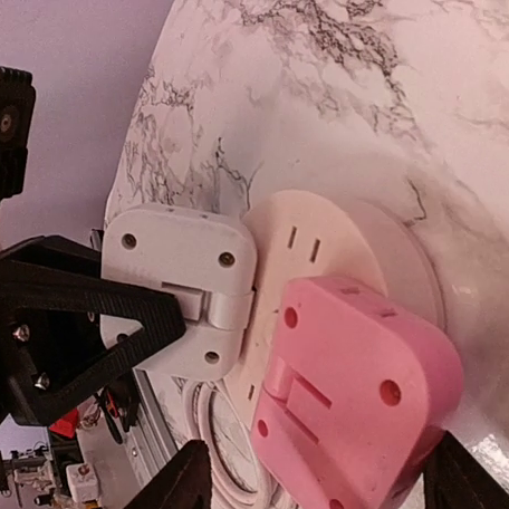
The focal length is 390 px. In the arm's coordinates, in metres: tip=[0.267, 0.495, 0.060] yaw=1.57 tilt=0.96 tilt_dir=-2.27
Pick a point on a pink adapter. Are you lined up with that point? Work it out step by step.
Pink adapter: at (361, 390)
Going straight down, the gripper lands at: (315, 458)
Gap right in the picture ≈ 0.017 m
Gap up in the picture ≈ 0.022 m
Picture right, in the arm's axes = (cos(yaw), sin(yaw)) = (cos(1.57), sin(1.57)) = (0.001, 1.000)
Picture up, in the arm's axes = (-sin(yaw), cos(yaw)) = (-1.000, 0.001)
Move = gap right * picture right + gap up * picture up = 0.017 * (0.001, 1.000) + 0.022 * (-1.000, 0.001) = (-0.022, 0.017) m
Target = tip + move = (0.267, 0.495) + (-0.022, 0.017) = (0.245, 0.512) m
Length of the move = sqrt((-0.022)^2 + 0.017^2) = 0.028 m
Lined up (within 0.02 m)? 0.028 >= 0.02, so no
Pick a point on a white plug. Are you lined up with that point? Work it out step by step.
White plug: at (192, 255)
Going straight down, the gripper lands at: (315, 458)
Gap right in the picture ≈ -0.050 m
Gap up in the picture ≈ 0.059 m
Picture right, in the arm's axes = (cos(yaw), sin(yaw)) = (cos(1.57), sin(1.57)) = (0.001, 1.000)
Picture up, in the arm's axes = (-sin(yaw), cos(yaw)) = (-1.000, 0.001)
Move = gap right * picture right + gap up * picture up = -0.050 * (0.001, 1.000) + 0.059 * (-1.000, 0.001) = (-0.059, -0.050) m
Target = tip + move = (0.267, 0.495) + (-0.059, -0.050) = (0.208, 0.445) m
Length of the move = sqrt((-0.059)^2 + (-0.050)^2) = 0.077 m
Lined up (within 0.02 m)? 0.077 >= 0.02, so no
